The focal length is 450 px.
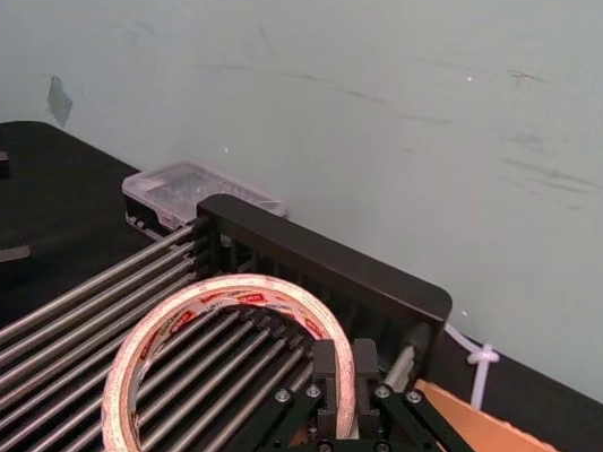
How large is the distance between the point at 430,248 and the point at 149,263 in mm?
230

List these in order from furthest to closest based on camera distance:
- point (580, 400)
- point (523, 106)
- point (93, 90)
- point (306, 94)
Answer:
point (93, 90), point (306, 94), point (580, 400), point (523, 106)

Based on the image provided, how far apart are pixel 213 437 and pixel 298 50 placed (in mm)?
311

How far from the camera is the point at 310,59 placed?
385mm

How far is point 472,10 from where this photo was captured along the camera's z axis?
0.290 m

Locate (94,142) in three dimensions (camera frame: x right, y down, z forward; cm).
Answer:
(-30.8, -12.5, 67.9)

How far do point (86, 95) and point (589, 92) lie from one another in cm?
62.4

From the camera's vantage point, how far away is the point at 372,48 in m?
0.345

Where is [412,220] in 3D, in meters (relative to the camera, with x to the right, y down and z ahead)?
(0.097, -0.005, 0.384)

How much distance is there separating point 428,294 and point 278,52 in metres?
0.254

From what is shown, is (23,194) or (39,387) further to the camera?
(23,194)

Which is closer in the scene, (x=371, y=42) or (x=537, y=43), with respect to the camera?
(x=537, y=43)

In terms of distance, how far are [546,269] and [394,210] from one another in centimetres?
13.1

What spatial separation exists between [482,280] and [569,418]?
11.7 centimetres

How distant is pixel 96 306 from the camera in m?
0.309

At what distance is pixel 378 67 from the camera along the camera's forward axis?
0.348 metres

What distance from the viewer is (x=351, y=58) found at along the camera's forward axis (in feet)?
1.182

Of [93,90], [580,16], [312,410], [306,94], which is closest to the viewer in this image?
[312,410]

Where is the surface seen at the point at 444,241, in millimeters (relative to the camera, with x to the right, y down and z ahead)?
(121, 13, 372)

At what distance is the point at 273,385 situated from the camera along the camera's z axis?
32.0 cm

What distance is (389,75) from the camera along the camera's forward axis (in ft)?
1.131

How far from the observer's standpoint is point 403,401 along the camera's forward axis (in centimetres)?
14.7

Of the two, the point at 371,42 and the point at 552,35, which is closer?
the point at 552,35
